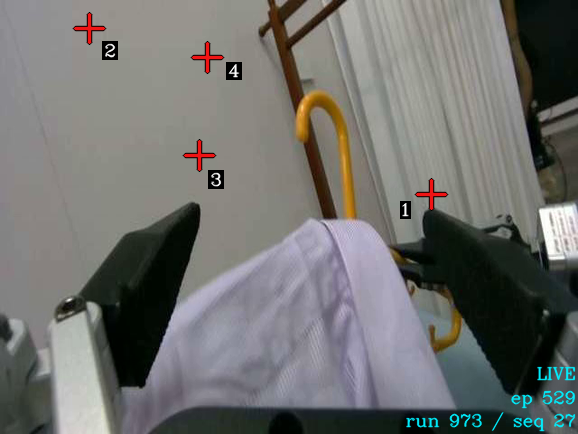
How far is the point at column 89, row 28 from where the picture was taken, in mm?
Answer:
around 695 millimeters
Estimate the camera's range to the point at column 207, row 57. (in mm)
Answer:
around 906 millimeters
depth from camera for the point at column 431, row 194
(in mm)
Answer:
around 1262 millimeters
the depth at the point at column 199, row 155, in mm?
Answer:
around 833 millimeters
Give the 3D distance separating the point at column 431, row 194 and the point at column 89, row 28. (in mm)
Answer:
around 1266 millimeters
